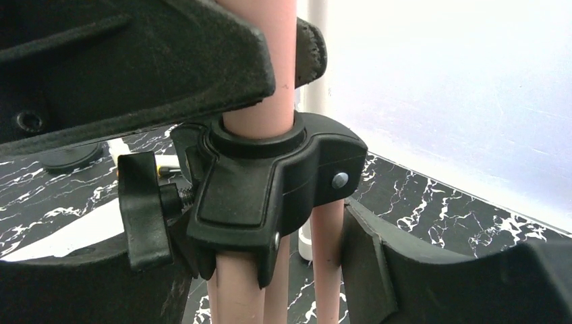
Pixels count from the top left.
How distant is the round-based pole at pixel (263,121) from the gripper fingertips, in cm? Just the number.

8.2

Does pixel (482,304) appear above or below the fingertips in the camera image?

below

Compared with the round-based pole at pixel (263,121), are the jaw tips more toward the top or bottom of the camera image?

bottom

